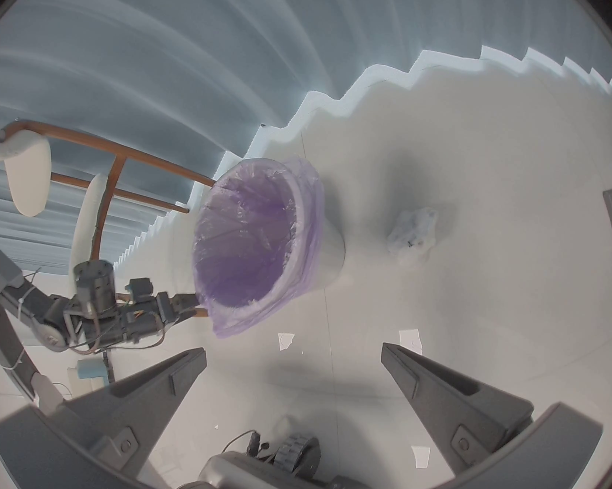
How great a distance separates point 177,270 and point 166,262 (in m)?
0.141

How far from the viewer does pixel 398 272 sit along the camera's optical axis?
1.191 feet

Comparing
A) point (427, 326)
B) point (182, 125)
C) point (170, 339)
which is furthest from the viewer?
point (170, 339)

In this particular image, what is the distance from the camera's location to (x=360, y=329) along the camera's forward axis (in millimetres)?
367

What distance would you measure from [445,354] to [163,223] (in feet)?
4.182

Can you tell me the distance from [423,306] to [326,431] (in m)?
0.368

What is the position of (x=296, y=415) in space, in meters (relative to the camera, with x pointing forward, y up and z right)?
(0.369, -0.426, -0.020)

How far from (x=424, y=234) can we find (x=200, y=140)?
2.398 ft

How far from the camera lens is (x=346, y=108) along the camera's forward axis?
0.490 m

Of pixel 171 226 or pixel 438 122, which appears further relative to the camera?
pixel 171 226

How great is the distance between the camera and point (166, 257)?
32.34 inches

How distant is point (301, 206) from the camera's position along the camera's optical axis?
0.725 feet

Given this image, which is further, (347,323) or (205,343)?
(205,343)

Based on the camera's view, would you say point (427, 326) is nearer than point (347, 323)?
Yes

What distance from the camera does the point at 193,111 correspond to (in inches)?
17.27

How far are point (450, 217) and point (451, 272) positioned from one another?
0.110m

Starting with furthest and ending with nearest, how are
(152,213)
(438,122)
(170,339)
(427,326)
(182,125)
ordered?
(152,213), (170,339), (182,125), (438,122), (427,326)

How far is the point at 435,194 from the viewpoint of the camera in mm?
355

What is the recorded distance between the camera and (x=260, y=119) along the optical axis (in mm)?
542

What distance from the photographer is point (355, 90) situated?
489mm

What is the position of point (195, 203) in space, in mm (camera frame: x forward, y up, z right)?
(755, 188, -481)

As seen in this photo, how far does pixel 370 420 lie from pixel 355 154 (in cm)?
62.1

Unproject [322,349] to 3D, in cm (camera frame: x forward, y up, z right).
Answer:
(38.9, -23.3, 4.0)
